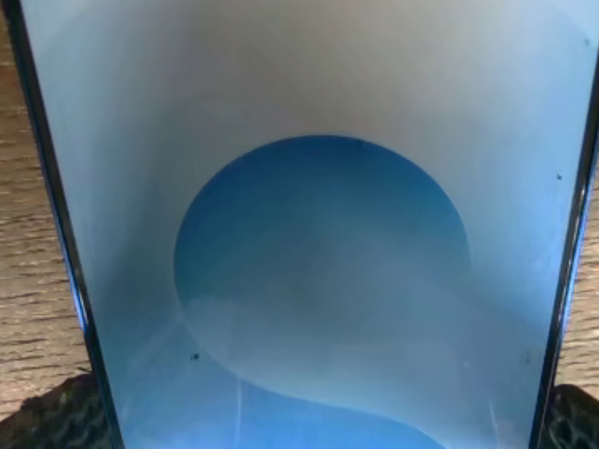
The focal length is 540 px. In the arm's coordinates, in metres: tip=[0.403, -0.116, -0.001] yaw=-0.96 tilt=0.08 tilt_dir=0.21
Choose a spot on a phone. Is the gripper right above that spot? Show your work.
Phone: at (316, 82)
Spot straight below the gripper: (332, 409)
Error right in the picture: about -0.003 m
Error up in the picture: about 0.057 m
Picture right, in the arm's axes = (cos(yaw), sin(yaw)) = (cos(-0.96), sin(-0.96)) = (0.574, -0.819)
Picture up, in the arm's axes = (-sin(yaw), cos(yaw)) = (0.819, 0.574)
Move = error right * picture right + error up * picture up = -0.003 * (0.574, -0.819) + 0.057 * (0.819, 0.574) = (0.045, 0.035) m
Goal = tip + move = (0.403, -0.116) + (0.045, 0.035) = (0.448, -0.081) m
Distance to move = sqrt(0.045^2 + 0.035^2) = 0.057 m
Lined up (within 0.02 m)? 0.057 >= 0.02, so no
